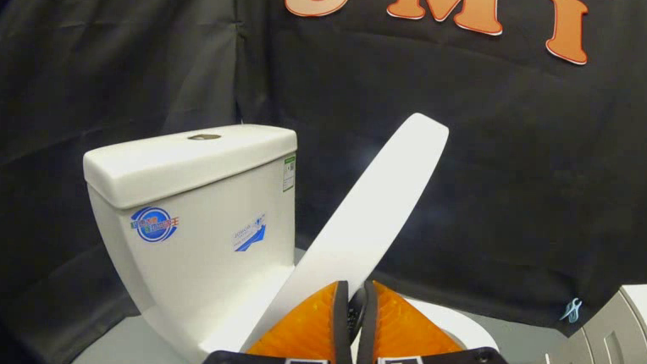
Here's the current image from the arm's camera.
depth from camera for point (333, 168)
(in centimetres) 103.1 cm.
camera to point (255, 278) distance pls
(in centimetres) The camera is 42.3 cm from point (255, 278).
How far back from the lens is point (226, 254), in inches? That's 13.7 in.
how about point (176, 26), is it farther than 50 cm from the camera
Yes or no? yes
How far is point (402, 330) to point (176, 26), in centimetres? 118.5 cm
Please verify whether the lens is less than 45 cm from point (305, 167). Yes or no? no
